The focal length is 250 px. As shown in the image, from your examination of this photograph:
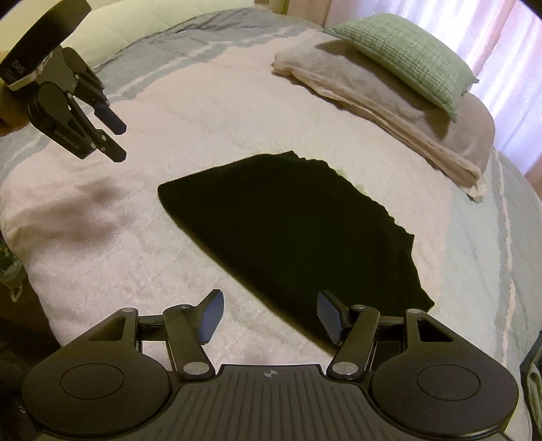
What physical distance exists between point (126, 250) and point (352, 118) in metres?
0.555

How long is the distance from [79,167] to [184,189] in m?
0.231

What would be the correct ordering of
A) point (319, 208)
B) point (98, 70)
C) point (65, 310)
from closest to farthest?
point (65, 310) < point (319, 208) < point (98, 70)

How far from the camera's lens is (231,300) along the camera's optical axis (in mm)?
306

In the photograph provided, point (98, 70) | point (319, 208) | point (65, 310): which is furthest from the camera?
point (98, 70)

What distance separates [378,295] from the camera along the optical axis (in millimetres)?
329

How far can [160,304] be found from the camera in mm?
288

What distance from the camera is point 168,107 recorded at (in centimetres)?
47.8

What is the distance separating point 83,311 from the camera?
0.864 ft

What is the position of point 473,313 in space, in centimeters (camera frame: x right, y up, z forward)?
(38.6, -14.7, 33.7)

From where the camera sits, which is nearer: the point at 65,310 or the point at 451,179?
the point at 65,310

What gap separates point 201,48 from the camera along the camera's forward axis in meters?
0.645

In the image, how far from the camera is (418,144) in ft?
1.796

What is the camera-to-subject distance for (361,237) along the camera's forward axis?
1.203ft

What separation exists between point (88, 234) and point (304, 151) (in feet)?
1.306

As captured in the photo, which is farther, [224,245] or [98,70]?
[98,70]

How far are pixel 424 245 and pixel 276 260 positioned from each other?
0.913 ft

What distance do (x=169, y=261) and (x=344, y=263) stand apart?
0.783 feet

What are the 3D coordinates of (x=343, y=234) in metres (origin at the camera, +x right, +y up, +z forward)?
(0.115, 0.000, 0.366)

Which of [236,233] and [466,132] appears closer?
[236,233]

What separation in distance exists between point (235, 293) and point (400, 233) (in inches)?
11.22

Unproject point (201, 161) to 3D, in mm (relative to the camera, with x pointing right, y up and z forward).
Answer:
(-109, 124, 411)

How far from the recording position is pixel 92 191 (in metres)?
0.349
